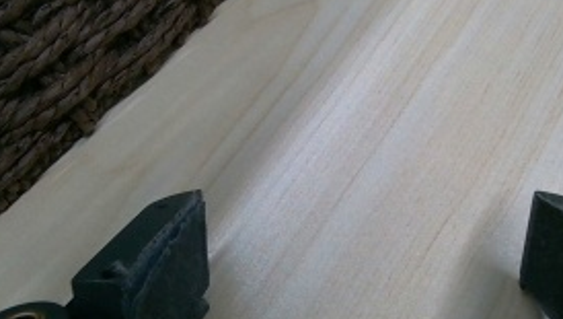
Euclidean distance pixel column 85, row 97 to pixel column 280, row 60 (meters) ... 0.06
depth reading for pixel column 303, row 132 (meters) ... 0.13
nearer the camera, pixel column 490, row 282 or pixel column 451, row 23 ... pixel column 490, row 282
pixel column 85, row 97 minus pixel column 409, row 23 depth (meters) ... -0.03
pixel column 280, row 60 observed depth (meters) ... 0.14
